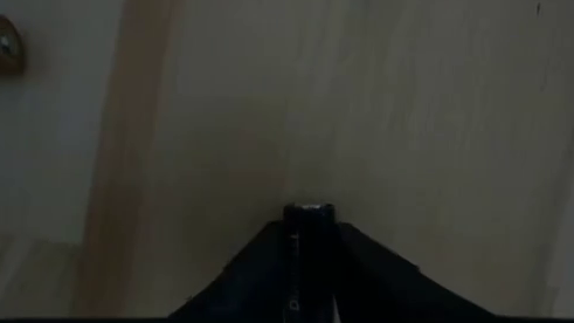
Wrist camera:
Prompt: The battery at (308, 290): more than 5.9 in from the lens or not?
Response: no

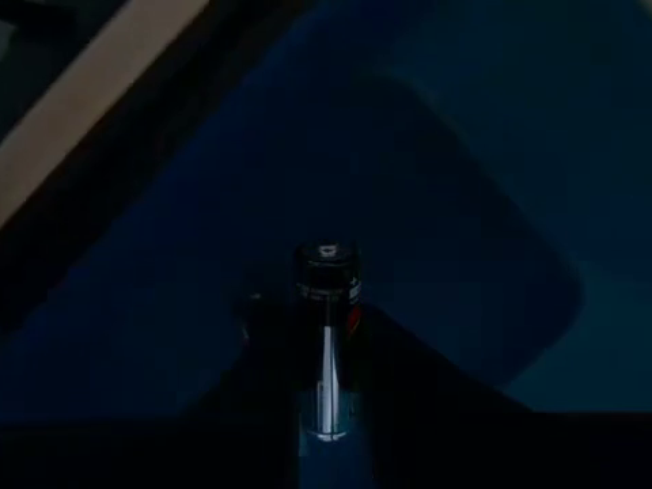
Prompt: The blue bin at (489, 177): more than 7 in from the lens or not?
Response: no

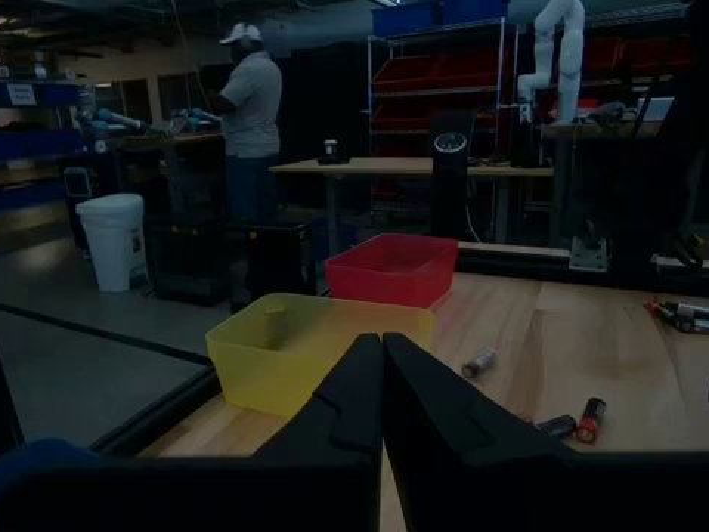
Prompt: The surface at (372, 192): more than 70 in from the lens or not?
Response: yes

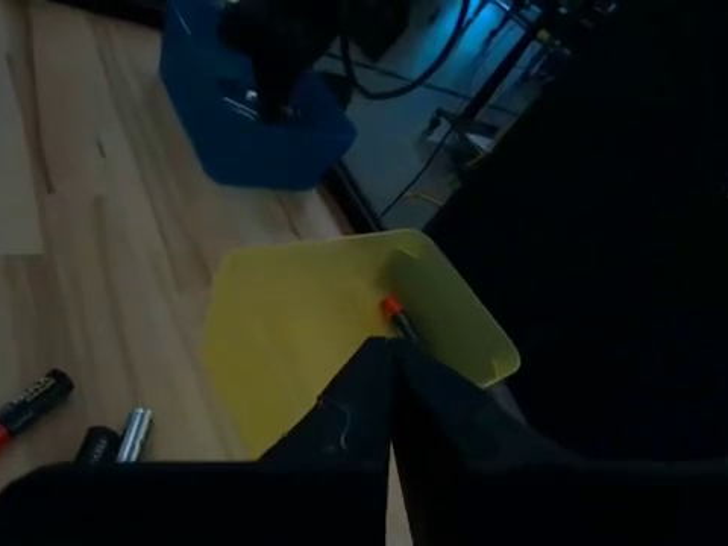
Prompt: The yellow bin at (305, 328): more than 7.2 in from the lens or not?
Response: yes

